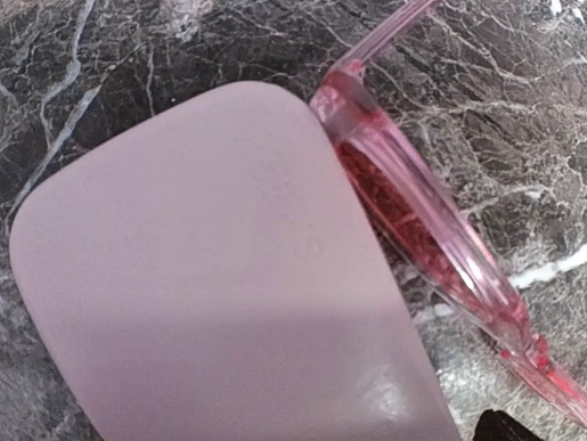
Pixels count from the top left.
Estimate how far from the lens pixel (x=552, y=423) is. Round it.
11 cm.
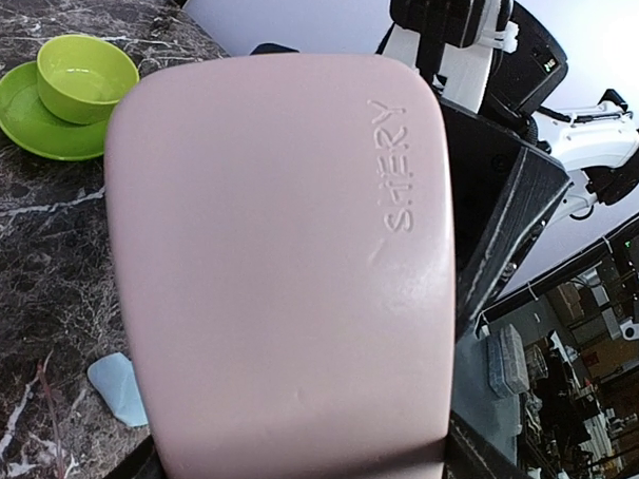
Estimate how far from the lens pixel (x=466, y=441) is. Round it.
7 cm.
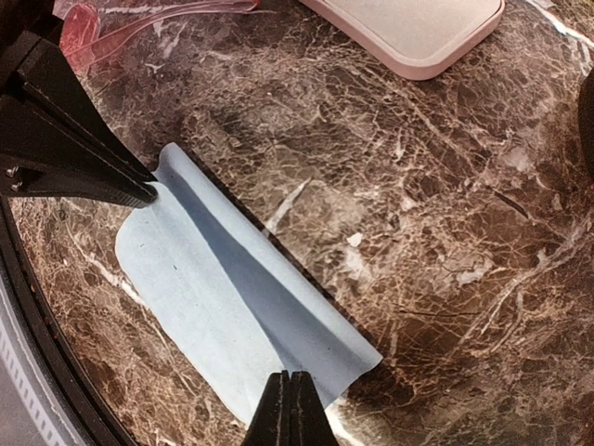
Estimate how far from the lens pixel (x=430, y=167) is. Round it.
11 cm.
